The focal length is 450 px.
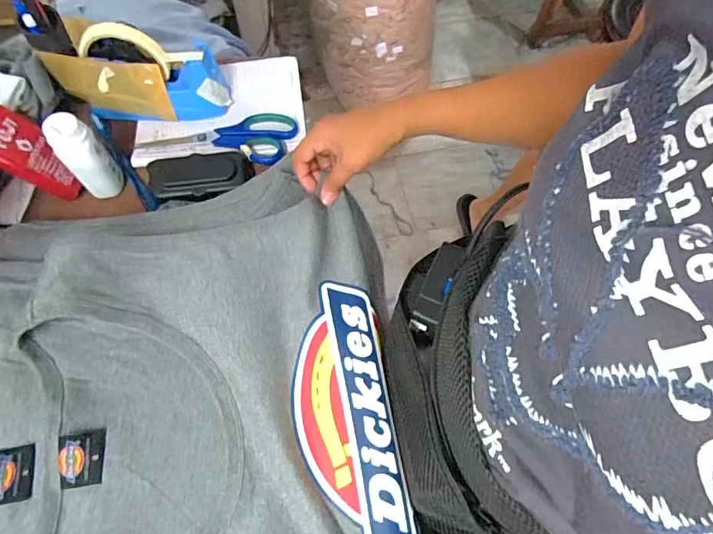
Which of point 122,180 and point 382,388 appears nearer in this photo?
point 382,388

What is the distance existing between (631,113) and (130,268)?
1.326 feet

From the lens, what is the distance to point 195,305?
41.7 centimetres

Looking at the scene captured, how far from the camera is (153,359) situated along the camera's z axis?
401 mm

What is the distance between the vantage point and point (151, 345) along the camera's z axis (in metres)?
0.404

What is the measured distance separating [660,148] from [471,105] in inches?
10.90

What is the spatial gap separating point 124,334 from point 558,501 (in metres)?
0.360

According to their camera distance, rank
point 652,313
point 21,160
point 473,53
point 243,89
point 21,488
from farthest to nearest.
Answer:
1. point 473,53
2. point 243,89
3. point 21,160
4. point 21,488
5. point 652,313

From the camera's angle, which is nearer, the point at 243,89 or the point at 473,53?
the point at 243,89

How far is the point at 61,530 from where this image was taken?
1.110 ft

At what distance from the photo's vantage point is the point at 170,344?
40.6 centimetres

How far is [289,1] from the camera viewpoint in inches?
69.71

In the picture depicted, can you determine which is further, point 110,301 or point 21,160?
point 21,160

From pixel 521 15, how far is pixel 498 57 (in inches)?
9.45

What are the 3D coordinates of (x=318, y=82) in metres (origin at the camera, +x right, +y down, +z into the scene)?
(-0.140, -0.680, 1.673)

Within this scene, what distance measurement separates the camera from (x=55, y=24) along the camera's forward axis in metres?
0.472

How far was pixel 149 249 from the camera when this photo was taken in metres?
0.433

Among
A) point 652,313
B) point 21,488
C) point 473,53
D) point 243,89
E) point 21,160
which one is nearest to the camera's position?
point 652,313

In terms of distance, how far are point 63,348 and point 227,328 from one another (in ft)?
0.454

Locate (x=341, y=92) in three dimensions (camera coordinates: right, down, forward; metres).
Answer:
(-0.055, -0.618, 1.600)

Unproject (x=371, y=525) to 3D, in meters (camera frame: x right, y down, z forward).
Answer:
(0.011, 0.201, 0.350)

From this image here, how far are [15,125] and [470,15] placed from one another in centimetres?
180.5

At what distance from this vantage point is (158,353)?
15.85 inches
